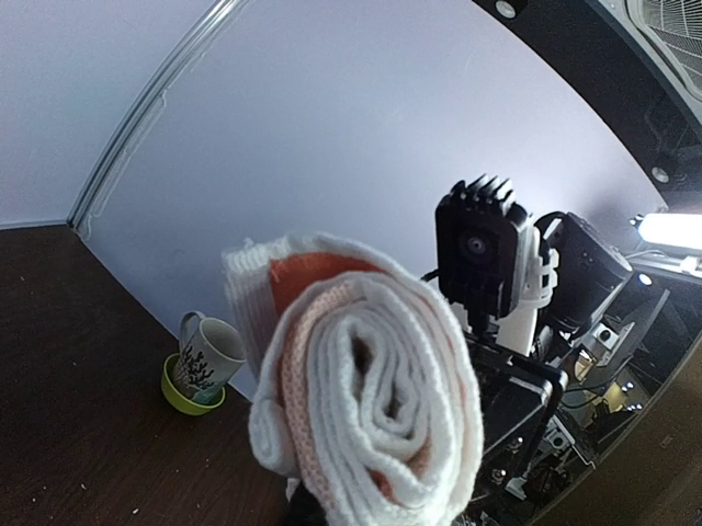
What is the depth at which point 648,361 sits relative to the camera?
3189 millimetres

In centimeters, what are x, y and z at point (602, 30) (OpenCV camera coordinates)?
(155.4, -156.6, 165.5)

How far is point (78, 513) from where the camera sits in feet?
0.85

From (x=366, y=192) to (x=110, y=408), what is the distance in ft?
1.86

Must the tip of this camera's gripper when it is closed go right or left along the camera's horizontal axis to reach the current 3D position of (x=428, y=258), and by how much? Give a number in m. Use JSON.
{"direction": "right", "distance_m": 0.129}

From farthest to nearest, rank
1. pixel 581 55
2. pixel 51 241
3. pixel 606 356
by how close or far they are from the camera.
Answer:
pixel 581 55 > pixel 606 356 > pixel 51 241

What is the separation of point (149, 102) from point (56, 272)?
1.316 ft

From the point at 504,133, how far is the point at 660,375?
4.08 m

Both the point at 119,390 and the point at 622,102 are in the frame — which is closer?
the point at 119,390

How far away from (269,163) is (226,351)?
1.186 feet

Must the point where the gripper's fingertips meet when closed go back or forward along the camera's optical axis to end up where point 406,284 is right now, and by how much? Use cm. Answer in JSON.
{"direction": "back", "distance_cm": 1.7}

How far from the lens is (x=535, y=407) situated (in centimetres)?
13.1

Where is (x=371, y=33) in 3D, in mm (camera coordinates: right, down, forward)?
(22, -480, 629)

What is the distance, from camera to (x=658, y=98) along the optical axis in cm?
177.7

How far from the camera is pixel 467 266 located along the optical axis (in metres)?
0.15

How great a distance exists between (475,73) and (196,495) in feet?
2.83

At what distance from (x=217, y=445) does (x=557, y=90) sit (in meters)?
0.93

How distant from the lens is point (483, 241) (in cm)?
13.9

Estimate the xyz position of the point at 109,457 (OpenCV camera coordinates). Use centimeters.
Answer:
(-31.5, 23.0, 35.0)

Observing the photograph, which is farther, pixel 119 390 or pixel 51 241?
pixel 51 241

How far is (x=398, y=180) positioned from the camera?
2.221 feet

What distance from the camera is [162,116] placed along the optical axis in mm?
667

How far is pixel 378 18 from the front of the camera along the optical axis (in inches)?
24.50

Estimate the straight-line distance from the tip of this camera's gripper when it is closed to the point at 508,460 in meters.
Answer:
0.08

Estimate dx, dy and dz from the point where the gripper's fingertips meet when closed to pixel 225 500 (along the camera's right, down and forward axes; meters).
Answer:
(-0.193, 0.269, 0.341)

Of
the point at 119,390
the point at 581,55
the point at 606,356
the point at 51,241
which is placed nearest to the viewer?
the point at 119,390

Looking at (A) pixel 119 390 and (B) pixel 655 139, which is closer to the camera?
(A) pixel 119 390
